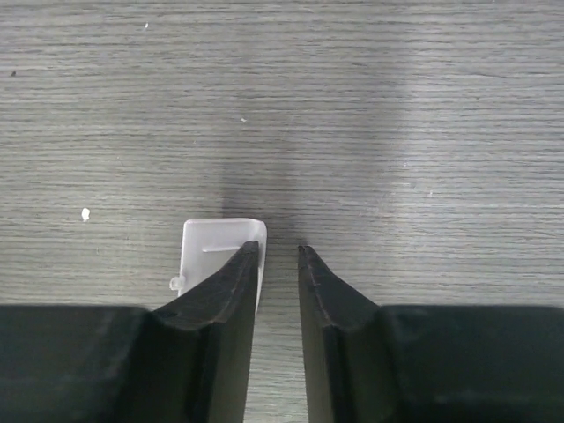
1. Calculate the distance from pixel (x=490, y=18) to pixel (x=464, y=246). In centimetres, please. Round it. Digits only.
9
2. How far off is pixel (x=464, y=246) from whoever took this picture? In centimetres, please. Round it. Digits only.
15
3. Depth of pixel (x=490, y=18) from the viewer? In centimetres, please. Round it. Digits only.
13
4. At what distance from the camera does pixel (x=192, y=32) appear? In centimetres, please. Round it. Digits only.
14
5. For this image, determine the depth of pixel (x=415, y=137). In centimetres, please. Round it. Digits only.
14
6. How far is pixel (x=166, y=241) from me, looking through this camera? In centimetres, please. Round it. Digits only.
15
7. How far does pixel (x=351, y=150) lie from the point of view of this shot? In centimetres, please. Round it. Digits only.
14
